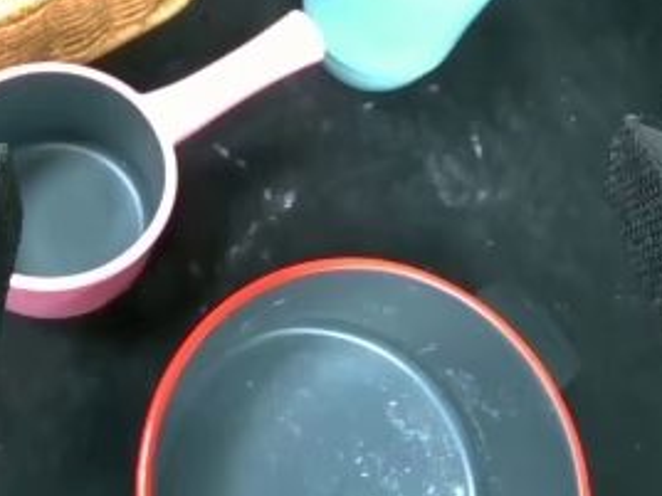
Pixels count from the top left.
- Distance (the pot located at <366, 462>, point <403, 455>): 1.6 centimeters
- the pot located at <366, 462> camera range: 32.3 centimeters
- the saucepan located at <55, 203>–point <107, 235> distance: 2.6 centimeters
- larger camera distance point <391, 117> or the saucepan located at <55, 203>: point <391, 117>
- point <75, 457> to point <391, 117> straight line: 20.7 centimeters
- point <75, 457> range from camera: 29.0 centimeters
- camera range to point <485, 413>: 31.7 centimeters
